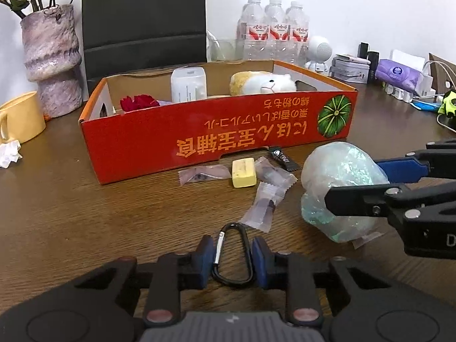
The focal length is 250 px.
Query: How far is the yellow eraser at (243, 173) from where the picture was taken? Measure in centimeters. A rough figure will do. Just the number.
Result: 23
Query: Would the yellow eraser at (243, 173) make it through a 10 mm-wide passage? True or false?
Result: false
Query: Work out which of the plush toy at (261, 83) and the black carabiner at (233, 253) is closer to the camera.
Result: black carabiner
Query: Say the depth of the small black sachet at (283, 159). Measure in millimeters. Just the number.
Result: 266
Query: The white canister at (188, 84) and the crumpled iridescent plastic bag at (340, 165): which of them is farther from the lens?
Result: white canister
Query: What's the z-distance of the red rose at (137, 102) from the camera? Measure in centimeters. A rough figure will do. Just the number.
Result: 27
